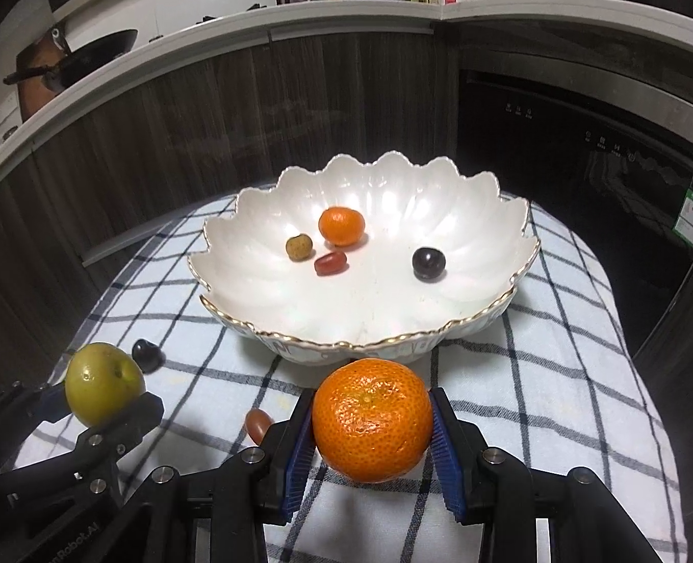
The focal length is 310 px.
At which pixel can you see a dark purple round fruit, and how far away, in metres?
(429, 263), 0.256 metres

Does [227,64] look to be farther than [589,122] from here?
Yes

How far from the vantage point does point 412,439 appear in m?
0.09

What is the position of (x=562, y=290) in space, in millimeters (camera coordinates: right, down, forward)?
(196, 4, 238)

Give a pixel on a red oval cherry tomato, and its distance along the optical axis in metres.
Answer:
(331,264), 0.282 metres

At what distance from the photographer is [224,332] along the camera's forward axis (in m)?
0.26

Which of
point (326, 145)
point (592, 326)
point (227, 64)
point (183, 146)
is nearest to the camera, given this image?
point (592, 326)

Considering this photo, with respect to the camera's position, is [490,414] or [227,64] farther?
[227,64]

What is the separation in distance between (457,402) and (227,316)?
153 millimetres

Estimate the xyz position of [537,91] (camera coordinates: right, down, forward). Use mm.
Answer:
(317, -343, 396)

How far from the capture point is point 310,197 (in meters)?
0.36

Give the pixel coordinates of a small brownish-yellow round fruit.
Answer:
(299, 246)

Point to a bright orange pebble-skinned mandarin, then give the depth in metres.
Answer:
[371,419], 0.088 metres

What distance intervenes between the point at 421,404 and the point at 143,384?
142 mm

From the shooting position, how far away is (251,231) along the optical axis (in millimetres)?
315

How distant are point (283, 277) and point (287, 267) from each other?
1.5 cm

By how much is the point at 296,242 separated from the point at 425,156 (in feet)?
1.90

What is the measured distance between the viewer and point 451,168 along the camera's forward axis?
31.8 centimetres

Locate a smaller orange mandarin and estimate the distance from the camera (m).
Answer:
(341, 226), 0.301 m

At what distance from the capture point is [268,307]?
25.9 cm

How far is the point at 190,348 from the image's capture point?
0.25 metres

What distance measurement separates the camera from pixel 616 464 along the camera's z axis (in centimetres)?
11.2
